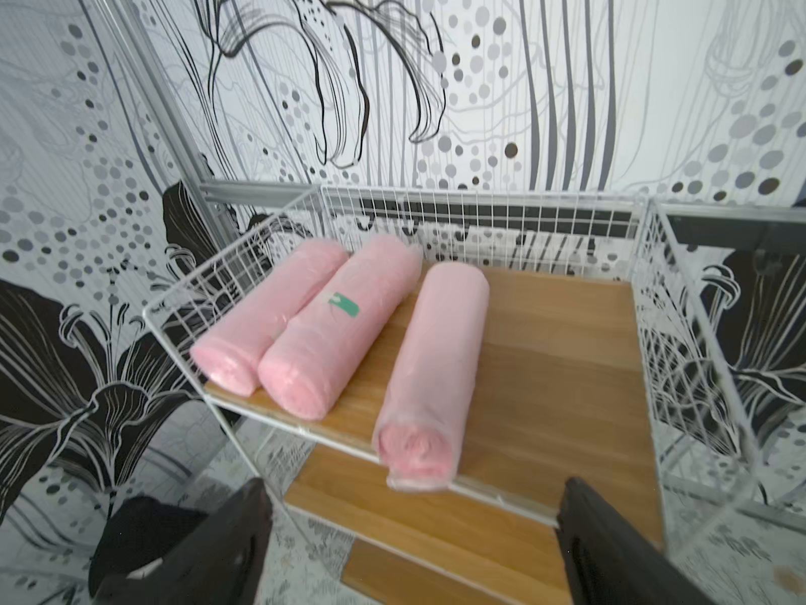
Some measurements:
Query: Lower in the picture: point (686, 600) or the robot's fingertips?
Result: point (686, 600)
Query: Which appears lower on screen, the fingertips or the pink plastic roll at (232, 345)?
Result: the fingertips
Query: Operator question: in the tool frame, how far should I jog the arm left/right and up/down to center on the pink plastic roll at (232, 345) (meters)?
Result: left: 0.118 m; down: 0.032 m
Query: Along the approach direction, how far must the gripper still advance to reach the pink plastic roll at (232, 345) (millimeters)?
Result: approx. 119 mm
